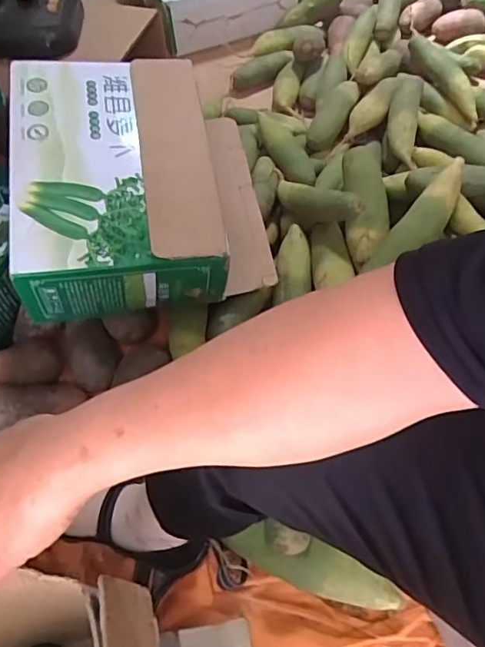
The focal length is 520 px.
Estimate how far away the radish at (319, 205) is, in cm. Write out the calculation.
Edges: (277, 195), (359, 211)
True span ≈ 13.6 cm
Span in pixels = sqrt((359 - 277)^2 + (211 - 195)^2) = 84 px
Distance = focal length * true span / span in pixels = 520 * 13.6 / 84 = 84.2 cm
